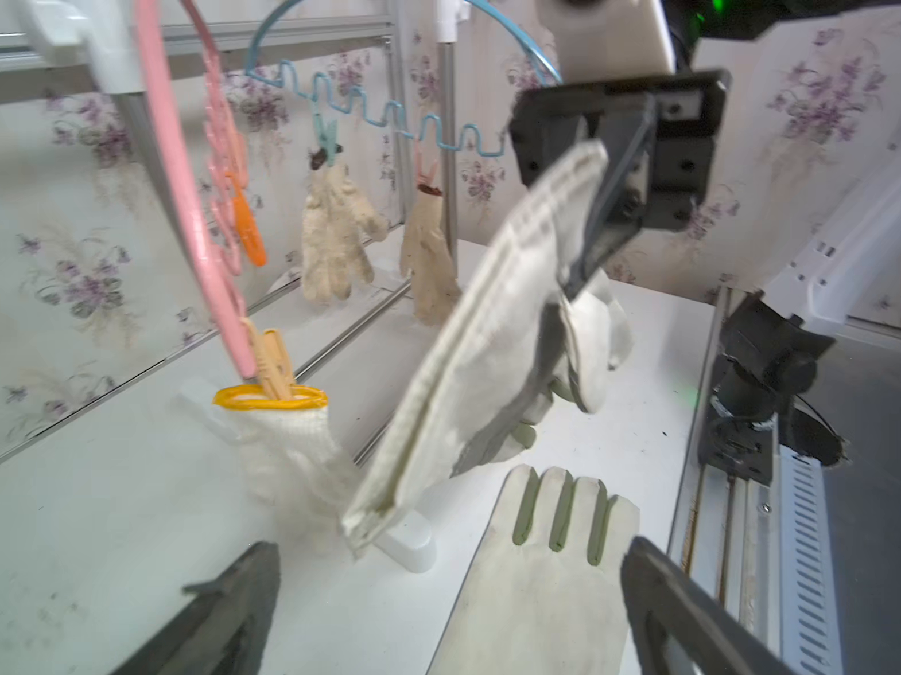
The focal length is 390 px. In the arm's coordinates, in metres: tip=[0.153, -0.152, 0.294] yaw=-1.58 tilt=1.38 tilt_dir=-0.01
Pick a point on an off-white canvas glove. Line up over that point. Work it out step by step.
Off-white canvas glove: at (537, 624)
Where the gripper would land: below the picture
Offset right in the picture ~ 0.066 m
Offset up in the picture ~ 0.071 m
Picture right, in the arm's axes = (cos(yaw), sin(yaw)) = (cos(-1.58), sin(-1.58)) = (-0.009, -1.000)
Picture up, in the arm's axes = (-sin(yaw), cos(yaw)) = (1.000, -0.009)
Move = offset right * picture right + offset up * picture up = 0.066 * (-0.009, -1.000) + 0.071 * (1.000, -0.009) = (0.070, -0.067) m
New position = tip + move = (0.153, -0.152) + (0.070, -0.067) = (0.223, -0.219) m
Distance to move = sqrt(0.070**2 + (-0.067)**2) = 0.097 m
Already lined up (within 0.02 m)? 0.097 >= 0.02, so no
